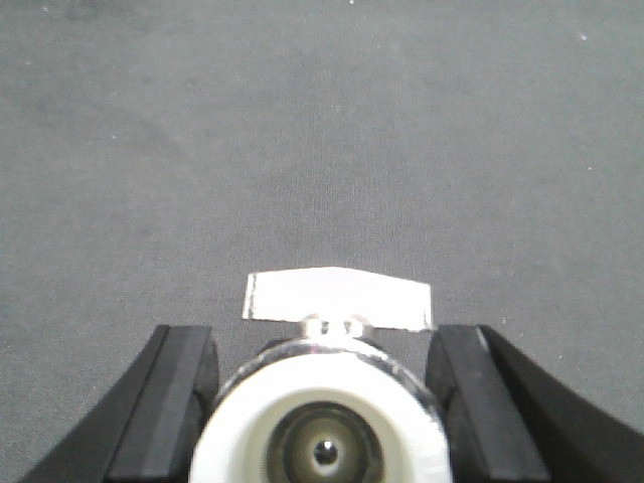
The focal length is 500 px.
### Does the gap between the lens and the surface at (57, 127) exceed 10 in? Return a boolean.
True

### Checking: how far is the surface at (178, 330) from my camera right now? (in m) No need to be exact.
0.10

